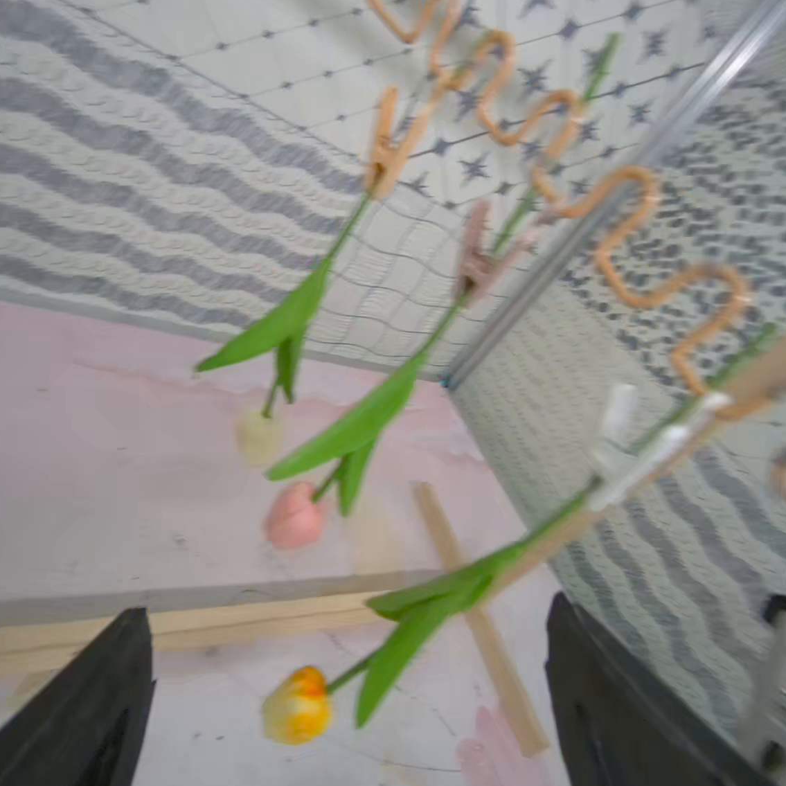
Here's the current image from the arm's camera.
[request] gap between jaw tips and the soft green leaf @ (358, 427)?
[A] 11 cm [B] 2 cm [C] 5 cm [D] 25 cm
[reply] [A] 11 cm
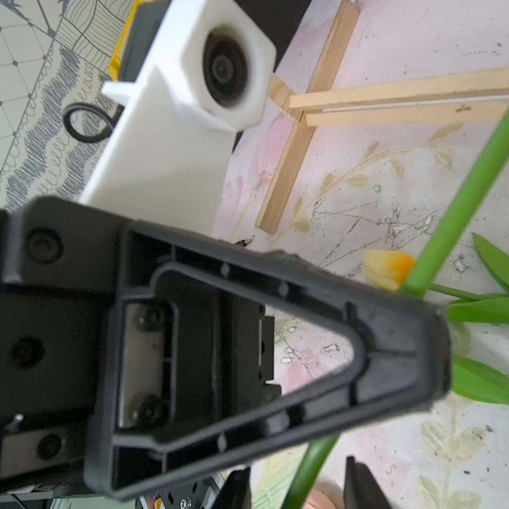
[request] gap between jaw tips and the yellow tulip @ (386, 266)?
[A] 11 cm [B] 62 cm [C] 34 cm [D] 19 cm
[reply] [D] 19 cm
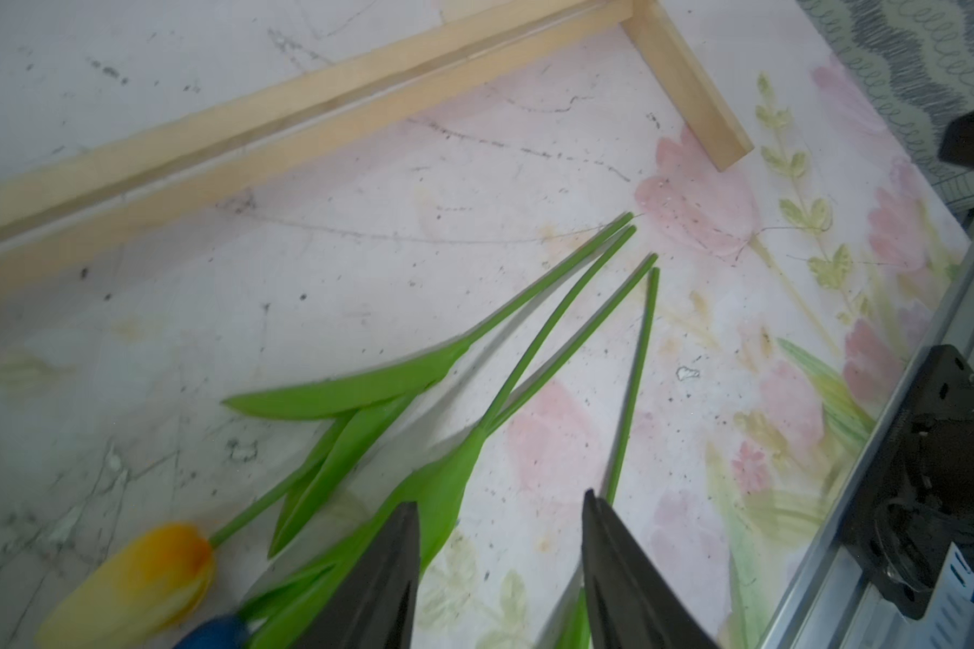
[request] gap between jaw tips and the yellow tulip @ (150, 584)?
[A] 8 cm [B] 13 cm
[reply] [B] 13 cm
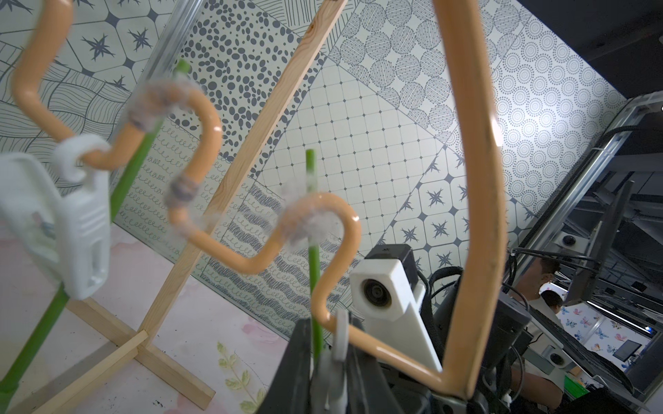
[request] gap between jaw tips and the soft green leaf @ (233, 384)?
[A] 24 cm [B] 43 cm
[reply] [B] 43 cm
